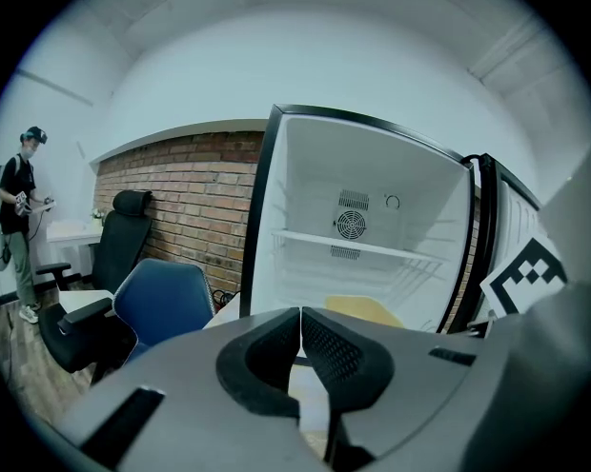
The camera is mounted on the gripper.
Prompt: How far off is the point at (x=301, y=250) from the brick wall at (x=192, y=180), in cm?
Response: approx. 72 centimeters

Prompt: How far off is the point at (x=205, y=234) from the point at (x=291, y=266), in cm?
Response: approx. 53 centimeters

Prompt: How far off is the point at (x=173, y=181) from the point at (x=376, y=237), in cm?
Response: approx. 106 centimeters

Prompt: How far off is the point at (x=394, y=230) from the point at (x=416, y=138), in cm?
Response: approx. 28 centimeters

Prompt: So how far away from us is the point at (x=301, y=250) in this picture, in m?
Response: approx. 0.43 meters

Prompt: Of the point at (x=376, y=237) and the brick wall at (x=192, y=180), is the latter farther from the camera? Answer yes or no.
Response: yes

